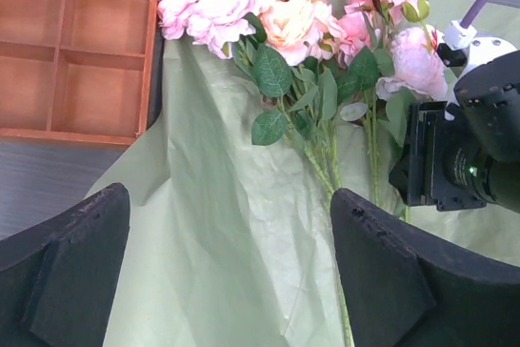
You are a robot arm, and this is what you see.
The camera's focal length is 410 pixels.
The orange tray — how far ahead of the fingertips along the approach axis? Approximately 0.281m
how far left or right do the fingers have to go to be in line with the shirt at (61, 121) I'd need a view that shows the shirt, and this one doesn't.
